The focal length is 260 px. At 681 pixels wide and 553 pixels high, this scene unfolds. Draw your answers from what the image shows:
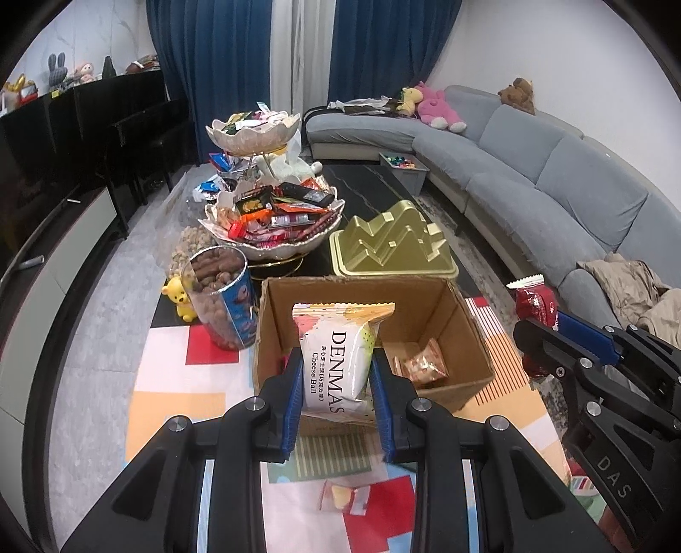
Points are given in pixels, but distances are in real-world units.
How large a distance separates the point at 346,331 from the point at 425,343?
1.043 feet

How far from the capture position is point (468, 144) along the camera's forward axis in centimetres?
152.2

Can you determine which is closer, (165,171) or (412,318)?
(412,318)

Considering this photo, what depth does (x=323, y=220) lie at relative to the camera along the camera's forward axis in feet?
1.562

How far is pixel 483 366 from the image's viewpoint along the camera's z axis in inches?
9.41

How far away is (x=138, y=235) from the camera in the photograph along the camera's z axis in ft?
4.242

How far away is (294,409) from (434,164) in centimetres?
166.8

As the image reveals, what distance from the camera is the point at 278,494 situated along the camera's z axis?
0.821 feet

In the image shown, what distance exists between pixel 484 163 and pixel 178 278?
1.558m

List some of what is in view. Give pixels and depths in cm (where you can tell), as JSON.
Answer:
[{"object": "small candy packet", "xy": [345, 502], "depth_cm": 24.1}, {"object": "nut can", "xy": [224, 306], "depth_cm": 31.8}, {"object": "gold mountain-shaped box", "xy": [392, 243], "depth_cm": 37.0}, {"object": "tan snack pack", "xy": [424, 362], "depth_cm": 33.6}, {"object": "grey sofa", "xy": [553, 179]}, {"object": "yellow bear toy", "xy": [183, 300]}]

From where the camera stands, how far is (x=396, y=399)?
82 millimetres

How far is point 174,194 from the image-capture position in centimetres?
42.8

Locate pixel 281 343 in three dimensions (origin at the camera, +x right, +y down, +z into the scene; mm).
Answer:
(-83, 81, 381)

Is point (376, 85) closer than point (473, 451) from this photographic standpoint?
No

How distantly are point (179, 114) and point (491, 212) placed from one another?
2432mm

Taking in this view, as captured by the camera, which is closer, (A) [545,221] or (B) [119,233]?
(A) [545,221]

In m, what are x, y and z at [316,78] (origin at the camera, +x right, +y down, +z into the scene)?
(-0.190, -1.947, 1.829)

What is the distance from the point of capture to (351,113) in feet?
5.411
